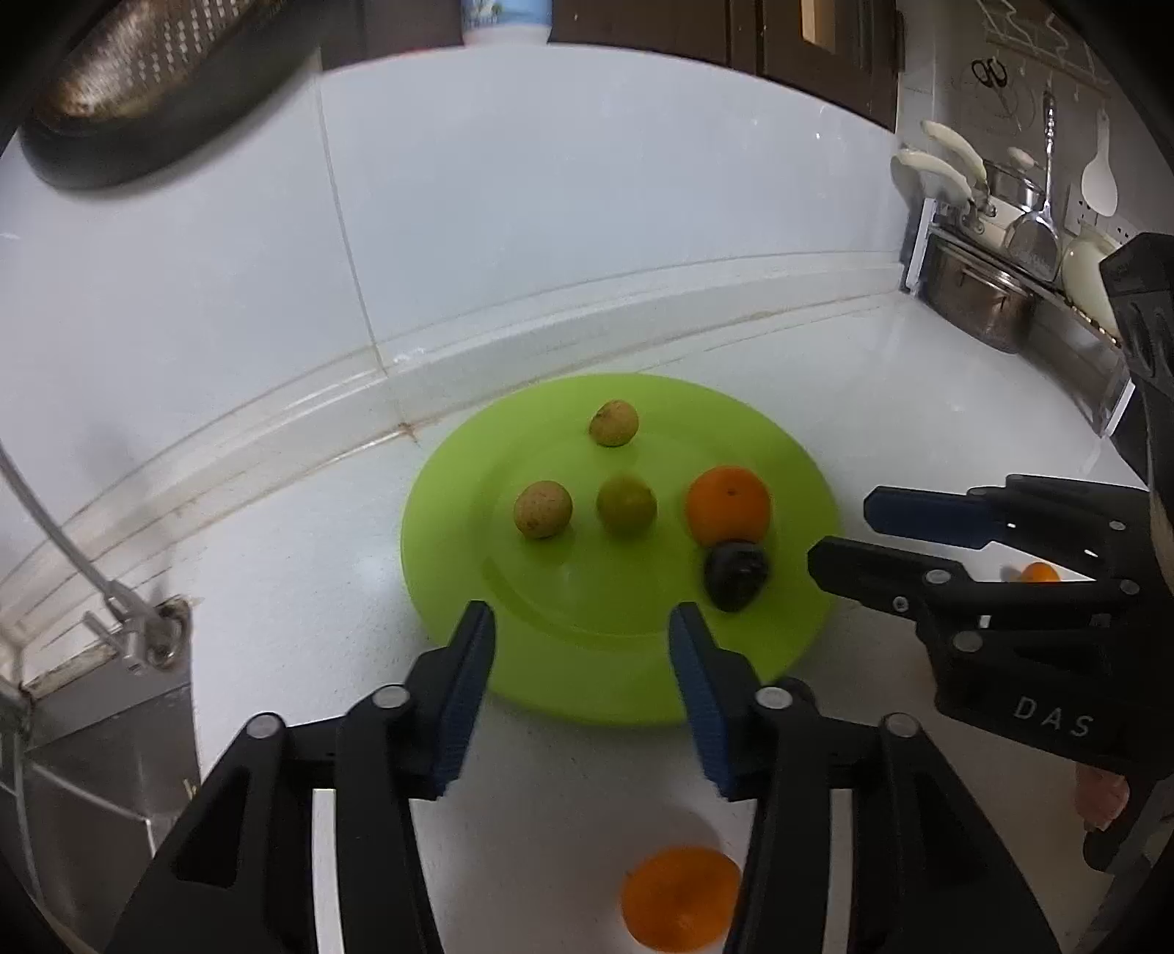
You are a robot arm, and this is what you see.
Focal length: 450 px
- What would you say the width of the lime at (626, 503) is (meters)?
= 0.028
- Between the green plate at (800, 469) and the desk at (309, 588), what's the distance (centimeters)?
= 27.5
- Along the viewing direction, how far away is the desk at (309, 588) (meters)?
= 0.207
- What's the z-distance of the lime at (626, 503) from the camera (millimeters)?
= 208
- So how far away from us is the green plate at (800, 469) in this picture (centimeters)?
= 22.7
